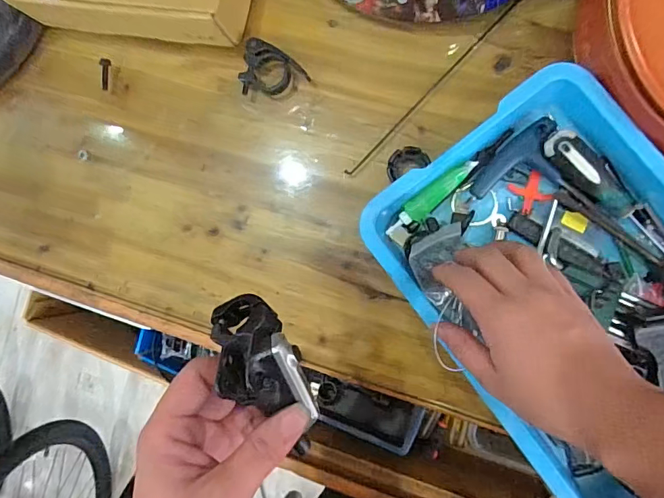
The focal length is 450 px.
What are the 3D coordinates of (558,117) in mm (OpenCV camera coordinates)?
(199, -116, 397)

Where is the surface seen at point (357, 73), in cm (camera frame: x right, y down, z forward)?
(2.5, -17.5, 45.0)

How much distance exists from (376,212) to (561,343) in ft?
0.57

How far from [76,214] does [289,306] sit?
0.25 metres

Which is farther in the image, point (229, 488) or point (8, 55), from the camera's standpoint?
point (8, 55)

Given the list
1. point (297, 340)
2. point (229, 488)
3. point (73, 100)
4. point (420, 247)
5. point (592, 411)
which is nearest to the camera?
point (229, 488)

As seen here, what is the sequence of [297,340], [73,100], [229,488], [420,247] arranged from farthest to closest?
1. [73,100]
2. [297,340]
3. [420,247]
4. [229,488]

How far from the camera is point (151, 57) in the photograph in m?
0.47

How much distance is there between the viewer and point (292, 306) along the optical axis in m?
0.44

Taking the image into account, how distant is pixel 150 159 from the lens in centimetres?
47.1

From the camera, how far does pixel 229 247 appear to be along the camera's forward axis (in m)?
0.45

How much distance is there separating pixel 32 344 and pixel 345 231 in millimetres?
1382

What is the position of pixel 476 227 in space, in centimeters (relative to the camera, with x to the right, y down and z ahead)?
(13.0, -2.0, 40.5)

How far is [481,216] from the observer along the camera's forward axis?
1.329 ft

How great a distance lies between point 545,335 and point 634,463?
7.6cm

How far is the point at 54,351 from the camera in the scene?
1.40 m

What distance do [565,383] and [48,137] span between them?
0.53m

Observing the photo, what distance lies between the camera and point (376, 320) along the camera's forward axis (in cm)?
42.7

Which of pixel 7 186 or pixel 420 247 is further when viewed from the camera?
pixel 7 186

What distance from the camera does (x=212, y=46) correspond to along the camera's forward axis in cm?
46.2

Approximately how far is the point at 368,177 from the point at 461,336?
0.583ft

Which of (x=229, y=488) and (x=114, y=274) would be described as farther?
(x=114, y=274)

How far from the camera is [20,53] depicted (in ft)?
1.60
